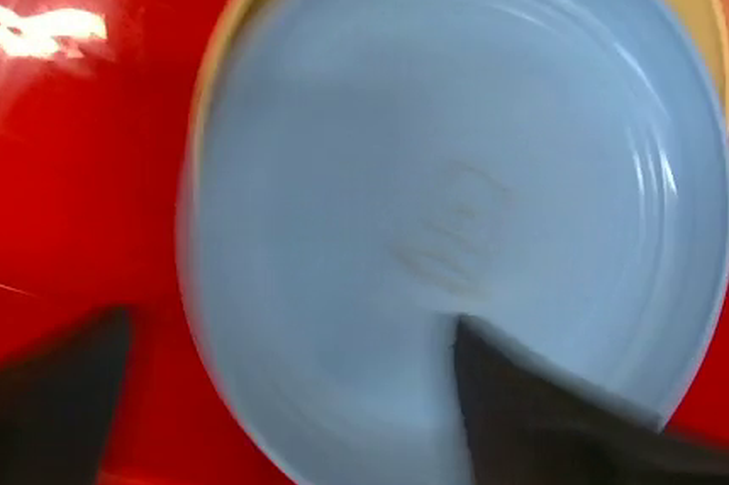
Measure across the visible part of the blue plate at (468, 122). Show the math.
Actual size ~ 19.1 cm
Opposite edges: (206, 358), (702, 68)
Size in pixels = sqrt((702 - 206)**2 + (358 - 68)**2) = 575 px
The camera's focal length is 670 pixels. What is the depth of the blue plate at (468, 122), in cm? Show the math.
Depth = focal length * actual size / size in pixels = 670 * 19.1 / 575 = 22.3 cm
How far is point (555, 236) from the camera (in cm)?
25.4
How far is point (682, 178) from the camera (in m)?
0.241
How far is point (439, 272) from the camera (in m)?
0.248
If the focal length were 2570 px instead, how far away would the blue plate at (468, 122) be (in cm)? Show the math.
Depth = focal length * actual size / size in pixels = 2570 * 19.1 / 575 = 85.4 cm
